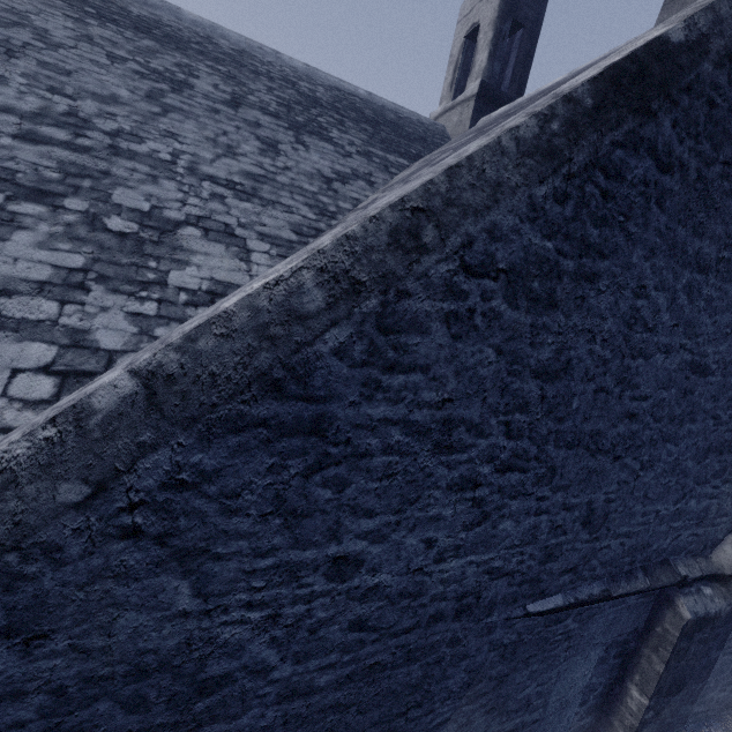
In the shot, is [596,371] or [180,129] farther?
[180,129]

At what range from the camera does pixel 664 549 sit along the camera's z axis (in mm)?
3969

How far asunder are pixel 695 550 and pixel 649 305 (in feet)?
11.3

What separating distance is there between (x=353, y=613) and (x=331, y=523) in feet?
2.36

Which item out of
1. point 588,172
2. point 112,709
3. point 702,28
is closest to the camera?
point 112,709

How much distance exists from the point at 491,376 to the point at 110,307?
9.82 ft

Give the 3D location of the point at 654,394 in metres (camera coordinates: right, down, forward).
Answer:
(2.36, 0.23, 3.03)

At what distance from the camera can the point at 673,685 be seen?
14.0ft

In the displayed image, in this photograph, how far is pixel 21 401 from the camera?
8.00 ft

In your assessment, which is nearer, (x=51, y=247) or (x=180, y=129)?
(x=51, y=247)

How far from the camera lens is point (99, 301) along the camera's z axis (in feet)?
9.85

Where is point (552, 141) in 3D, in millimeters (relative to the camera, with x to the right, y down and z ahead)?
(997, -1201, 1974)

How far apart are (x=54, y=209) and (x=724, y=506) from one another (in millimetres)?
7447

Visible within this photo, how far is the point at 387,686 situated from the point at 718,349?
12.8ft

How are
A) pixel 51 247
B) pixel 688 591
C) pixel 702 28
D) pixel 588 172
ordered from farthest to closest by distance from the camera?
pixel 688 591 > pixel 51 247 > pixel 702 28 > pixel 588 172

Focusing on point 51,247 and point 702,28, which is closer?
point 702,28

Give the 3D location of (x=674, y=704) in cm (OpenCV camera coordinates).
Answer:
(366, 401, 438)

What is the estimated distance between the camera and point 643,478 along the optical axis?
333 centimetres

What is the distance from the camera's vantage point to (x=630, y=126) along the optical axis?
214 centimetres

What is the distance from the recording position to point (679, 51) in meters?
2.20

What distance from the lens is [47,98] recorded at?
393cm

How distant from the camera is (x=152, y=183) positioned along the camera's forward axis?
12.8 feet

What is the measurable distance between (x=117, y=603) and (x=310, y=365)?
4.36 feet
